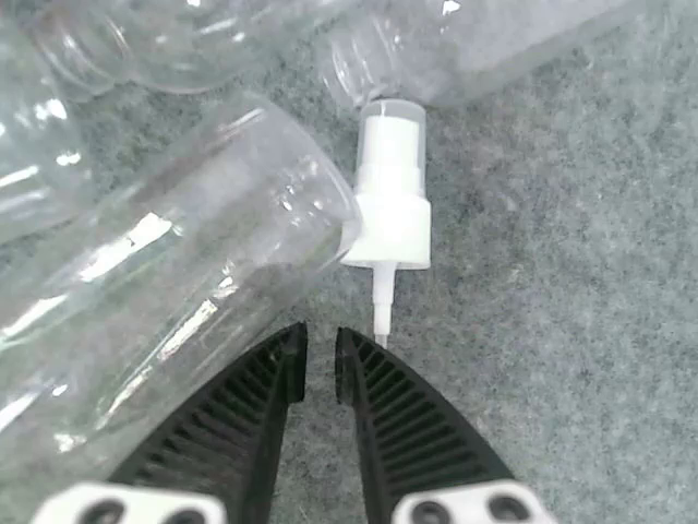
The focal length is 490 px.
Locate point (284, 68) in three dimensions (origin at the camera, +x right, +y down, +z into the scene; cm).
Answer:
(-2.1, -5.5, 13.9)

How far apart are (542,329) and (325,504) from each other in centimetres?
8.7

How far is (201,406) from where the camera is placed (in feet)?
0.323

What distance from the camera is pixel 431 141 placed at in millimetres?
150

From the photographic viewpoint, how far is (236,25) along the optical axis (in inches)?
5.33

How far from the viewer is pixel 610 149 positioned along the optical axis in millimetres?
166

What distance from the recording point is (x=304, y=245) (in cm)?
14.1

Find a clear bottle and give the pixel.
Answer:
[185, 284]

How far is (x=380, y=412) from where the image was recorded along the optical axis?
10.1 centimetres

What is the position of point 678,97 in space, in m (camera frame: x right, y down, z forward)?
(0.112, -0.058, 0.172)

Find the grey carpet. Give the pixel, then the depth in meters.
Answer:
(567, 328), 0.164 meters

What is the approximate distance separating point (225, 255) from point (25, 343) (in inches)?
2.09

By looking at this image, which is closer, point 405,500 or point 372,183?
point 405,500

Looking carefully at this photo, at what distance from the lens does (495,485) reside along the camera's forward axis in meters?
0.080

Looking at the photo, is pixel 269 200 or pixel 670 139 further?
pixel 670 139

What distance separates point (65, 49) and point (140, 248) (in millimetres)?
53

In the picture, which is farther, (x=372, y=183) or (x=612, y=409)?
(x=612, y=409)

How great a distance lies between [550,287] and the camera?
0.161 metres

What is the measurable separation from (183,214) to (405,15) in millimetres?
87
